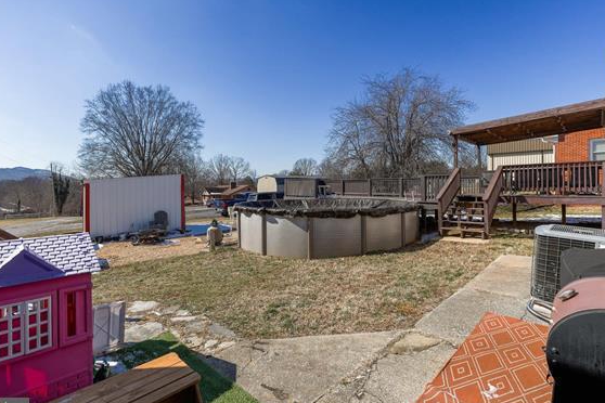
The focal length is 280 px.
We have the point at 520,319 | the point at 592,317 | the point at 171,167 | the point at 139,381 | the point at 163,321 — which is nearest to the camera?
the point at 592,317

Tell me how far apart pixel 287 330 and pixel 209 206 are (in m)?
26.0

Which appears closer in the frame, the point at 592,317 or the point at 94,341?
the point at 592,317

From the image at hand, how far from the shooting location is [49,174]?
103 ft

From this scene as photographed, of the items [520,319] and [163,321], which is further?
[163,321]

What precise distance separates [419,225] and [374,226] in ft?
9.21

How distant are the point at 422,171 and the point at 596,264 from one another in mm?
18329

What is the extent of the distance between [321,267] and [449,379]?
4.45 metres

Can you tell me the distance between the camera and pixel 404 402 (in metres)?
2.26

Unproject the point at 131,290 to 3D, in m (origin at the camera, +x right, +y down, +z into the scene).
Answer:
(-3.32, 1.72, 5.57)

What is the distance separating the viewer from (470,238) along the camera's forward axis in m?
8.90

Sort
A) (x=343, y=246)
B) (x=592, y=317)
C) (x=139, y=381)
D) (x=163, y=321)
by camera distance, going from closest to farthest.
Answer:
1. (x=592, y=317)
2. (x=139, y=381)
3. (x=163, y=321)
4. (x=343, y=246)

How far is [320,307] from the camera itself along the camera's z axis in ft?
14.5

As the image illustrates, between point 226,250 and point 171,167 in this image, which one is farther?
point 171,167

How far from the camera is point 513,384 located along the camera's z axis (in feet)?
7.34

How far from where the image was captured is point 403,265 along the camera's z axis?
650 cm

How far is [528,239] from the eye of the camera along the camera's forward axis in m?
8.40

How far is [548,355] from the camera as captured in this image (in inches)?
51.4

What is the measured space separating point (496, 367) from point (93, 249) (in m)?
3.67

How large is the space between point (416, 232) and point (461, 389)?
775 centimetres

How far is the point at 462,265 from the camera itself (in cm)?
620

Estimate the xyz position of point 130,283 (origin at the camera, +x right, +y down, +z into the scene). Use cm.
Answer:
(-366, 173, 610)

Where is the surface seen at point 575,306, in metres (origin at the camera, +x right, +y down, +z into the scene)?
(1.35, 0.51, 1.43)
